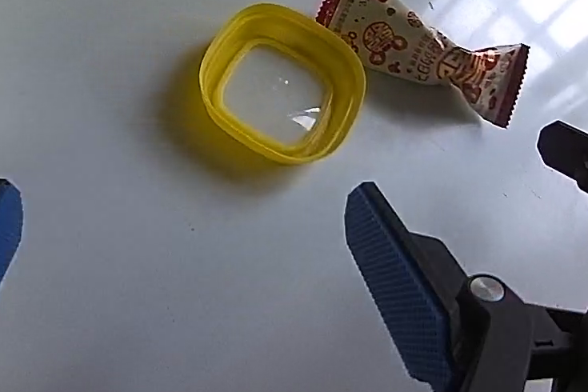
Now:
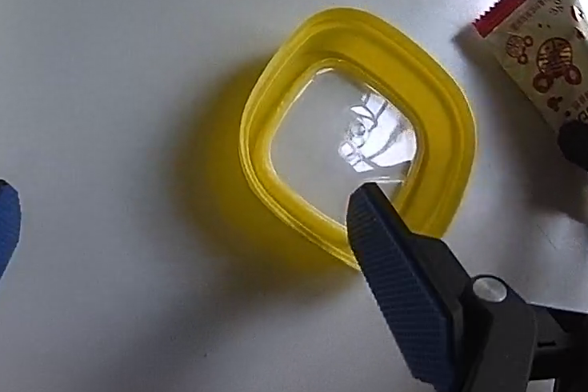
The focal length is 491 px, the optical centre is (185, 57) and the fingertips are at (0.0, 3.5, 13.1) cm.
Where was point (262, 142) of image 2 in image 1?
[216, 96]
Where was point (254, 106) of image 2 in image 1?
[206, 75]
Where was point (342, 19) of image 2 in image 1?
[263, 11]
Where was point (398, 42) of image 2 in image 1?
[303, 24]
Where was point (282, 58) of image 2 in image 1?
[221, 41]
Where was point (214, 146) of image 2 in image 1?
[181, 107]
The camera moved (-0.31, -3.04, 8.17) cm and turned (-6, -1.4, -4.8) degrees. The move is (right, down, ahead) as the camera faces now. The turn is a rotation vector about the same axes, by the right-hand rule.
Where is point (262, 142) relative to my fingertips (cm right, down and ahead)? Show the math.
In image 1: (216, 96)
Lens distortion: small
Corrected for the turn = (216, 96) rotated by (6, 1.4, 4.8) degrees = (227, 48)
Disparity in y = 48 - 142 = -94 px
Pixels from centre = 48 - 57 = -9 px
Depth = (focal length * move down - pixels from centre * move ahead) / disparity = (491 * (-3.04) - (-9) * 8.17) / (-94) = (-1492.64 - (-73.53)) / (-94) = -1419.11 / (-94) = 15.1 cm
Right of the camera = (x - centre x) * depth / focal length = (262 - 185) * 15.1 / 491 = 2.4 cm
Down from the camera = (y - centre y) * depth / focal length = (142 - 57) * 15.1 / 491 = 2.6 cm
Offset = (right, down, depth) - fingertips = (2.4, 2.6, 15.1) - (0.0, 3.5, 13.1) = (2.4, -0.9, 2.0) cm
Between the fingers? no
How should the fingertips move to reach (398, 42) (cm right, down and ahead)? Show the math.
In image 1: (303, 24)
Lens distortion: too large to triangulate
Estimated depth: about 14.6 cm
Right of the camera: about 6.8 cm
Down from the camera: about -0.5 cm
Offset = (right, down, depth) - fingertips = (6.8, -0.5, 14.6) - (0.0, 3.5, 13.1) = (6.8, -4.0, 1.5) cm
Between the fingers? no
